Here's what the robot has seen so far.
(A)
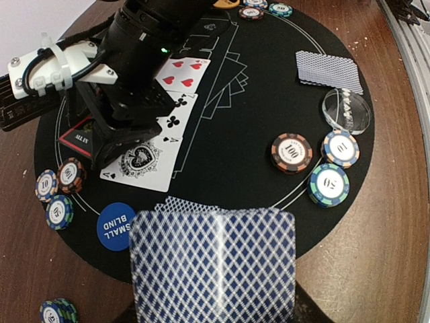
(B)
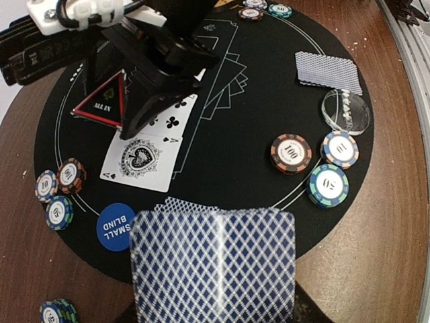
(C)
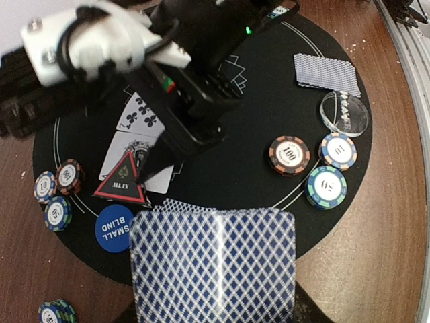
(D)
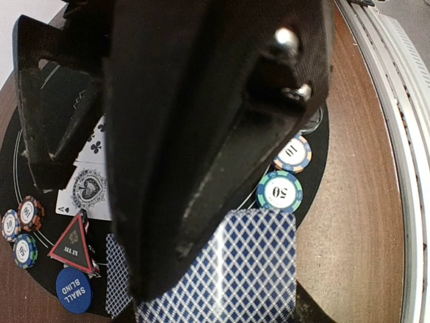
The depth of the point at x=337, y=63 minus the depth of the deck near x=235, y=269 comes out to twenty centimetres.
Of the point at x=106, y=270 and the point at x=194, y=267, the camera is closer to the point at x=194, y=267.
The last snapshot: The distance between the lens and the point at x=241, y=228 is six centimetres.
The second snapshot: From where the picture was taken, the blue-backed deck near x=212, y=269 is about six centimetres away.
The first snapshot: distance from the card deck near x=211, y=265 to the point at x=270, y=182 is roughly fifteen centimetres
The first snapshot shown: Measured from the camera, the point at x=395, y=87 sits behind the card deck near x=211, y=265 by eighteen centimetres.
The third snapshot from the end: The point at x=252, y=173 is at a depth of twenty-one centimetres.
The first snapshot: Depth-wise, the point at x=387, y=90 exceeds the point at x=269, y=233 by seventeen centimetres.
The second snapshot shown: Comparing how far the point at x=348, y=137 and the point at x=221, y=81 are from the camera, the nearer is the point at x=348, y=137.
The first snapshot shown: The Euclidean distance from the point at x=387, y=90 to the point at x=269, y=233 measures thirty centimetres.
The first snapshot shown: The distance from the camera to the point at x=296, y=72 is twenty-five centimetres.
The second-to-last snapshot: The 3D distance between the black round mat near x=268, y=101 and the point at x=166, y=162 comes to sixteen centimetres.
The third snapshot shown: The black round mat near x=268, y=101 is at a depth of twenty-four centimetres.
